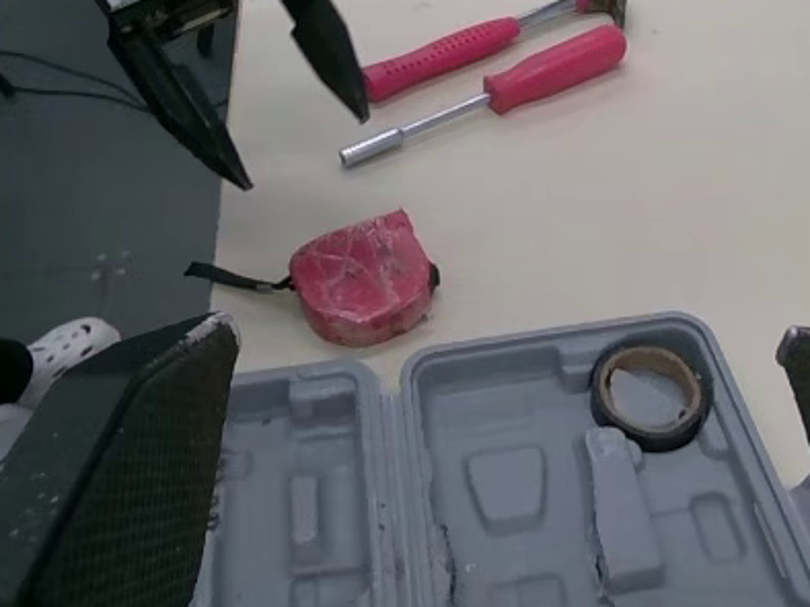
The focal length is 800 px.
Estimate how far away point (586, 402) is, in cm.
29.8
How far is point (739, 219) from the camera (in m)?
0.362
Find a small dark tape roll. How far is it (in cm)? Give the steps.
Pixel: (660, 361)
Edge pixels: (597, 365), (700, 426)
Span in pixels = √((700 − 597)² + (426 − 365)²) = 120 px
True span ≈ 4.2 cm
Depth = focal length × true span / span in pixels = 800 × 4.2 / 120 = 28.0 cm
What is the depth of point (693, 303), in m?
0.332
